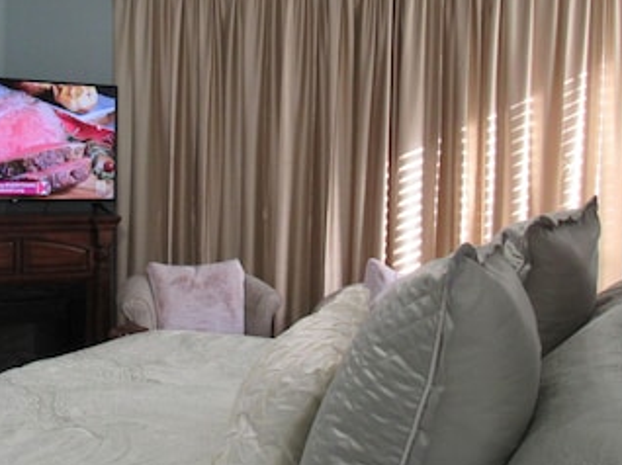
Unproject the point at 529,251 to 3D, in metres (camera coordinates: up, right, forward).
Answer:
(-0.03, 0.38, 1.52)

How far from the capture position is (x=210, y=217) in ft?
15.3

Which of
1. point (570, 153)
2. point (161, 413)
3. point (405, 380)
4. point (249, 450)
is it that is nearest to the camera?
point (405, 380)

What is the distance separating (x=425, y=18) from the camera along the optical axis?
14.0ft

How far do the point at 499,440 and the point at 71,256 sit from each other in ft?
12.3

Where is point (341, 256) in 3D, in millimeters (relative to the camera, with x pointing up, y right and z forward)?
(-123, 155, 4456)

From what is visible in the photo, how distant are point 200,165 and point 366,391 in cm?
363

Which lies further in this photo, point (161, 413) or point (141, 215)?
point (141, 215)

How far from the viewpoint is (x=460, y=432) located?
108 cm

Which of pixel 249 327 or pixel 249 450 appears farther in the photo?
pixel 249 327

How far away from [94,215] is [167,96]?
76 cm

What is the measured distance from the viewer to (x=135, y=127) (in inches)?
189

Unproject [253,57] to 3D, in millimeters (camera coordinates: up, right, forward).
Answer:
(927, -306, 4560)

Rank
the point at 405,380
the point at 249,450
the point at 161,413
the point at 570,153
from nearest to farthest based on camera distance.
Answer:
the point at 405,380, the point at 249,450, the point at 161,413, the point at 570,153

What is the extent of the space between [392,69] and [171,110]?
1.24 meters

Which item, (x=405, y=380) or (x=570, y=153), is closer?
(x=405, y=380)

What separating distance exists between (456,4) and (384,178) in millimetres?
922

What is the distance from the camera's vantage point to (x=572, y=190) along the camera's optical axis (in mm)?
4094

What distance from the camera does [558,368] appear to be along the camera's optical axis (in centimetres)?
128

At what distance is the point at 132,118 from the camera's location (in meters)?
4.81

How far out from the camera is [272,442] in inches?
58.9

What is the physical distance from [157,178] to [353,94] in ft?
3.96

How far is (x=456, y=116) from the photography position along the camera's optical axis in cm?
426
